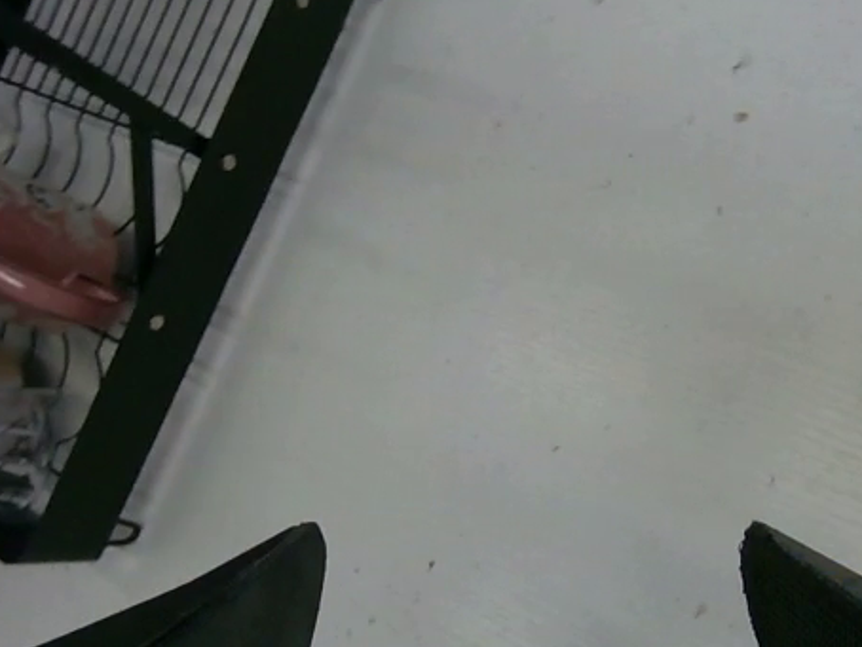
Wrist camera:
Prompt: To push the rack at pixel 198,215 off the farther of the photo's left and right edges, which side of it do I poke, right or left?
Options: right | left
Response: left

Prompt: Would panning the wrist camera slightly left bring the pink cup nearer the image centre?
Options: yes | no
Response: yes

